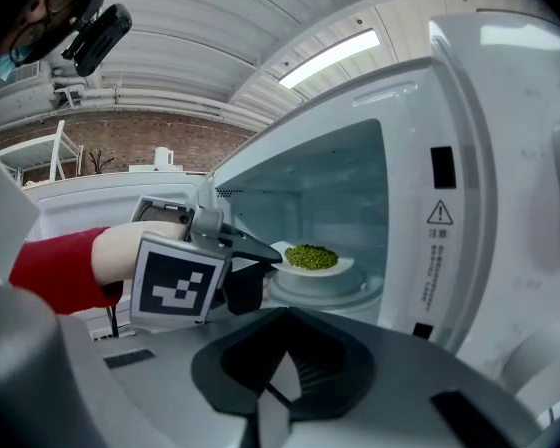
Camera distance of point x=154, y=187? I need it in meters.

About 0.198m

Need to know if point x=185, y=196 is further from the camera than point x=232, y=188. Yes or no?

No

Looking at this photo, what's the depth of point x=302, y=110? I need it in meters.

About 0.100m

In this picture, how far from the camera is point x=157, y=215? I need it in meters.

About 0.138m

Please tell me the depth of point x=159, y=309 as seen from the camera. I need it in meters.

About 0.080m

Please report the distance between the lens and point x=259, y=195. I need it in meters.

About 0.340m

